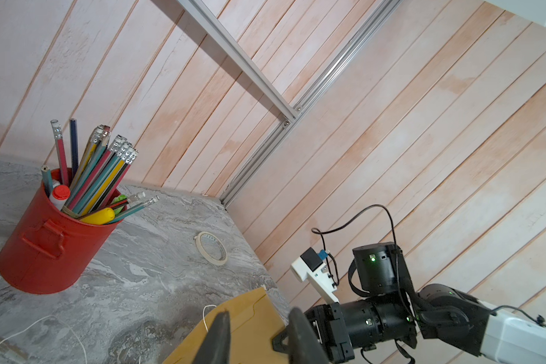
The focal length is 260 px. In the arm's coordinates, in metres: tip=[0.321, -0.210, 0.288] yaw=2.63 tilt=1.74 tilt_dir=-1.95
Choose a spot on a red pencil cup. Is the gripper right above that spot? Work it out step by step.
Red pencil cup: at (51, 246)
Where the gripper would land: below the picture
Error right in the picture: about -0.133 m
Error up in the picture: about 0.172 m
Picture right, in the arm's axes = (cos(yaw), sin(yaw)) = (cos(2.63), sin(2.63)) = (-0.872, 0.490)
Picture up, in the arm's axes = (-sin(yaw), cos(yaw)) = (-0.490, -0.872)
Move = error right * picture right + error up * picture up = -0.133 * (-0.872, 0.490) + 0.172 * (-0.490, -0.872) = (0.032, -0.215) m
New position = tip + move = (0.321, -0.210) + (0.032, -0.215) = (0.353, -0.425) m
Length of the move = sqrt(0.032^2 + (-0.215)^2) = 0.217 m
Lined up (within 0.02 m)? 0.217 >= 0.02, so no
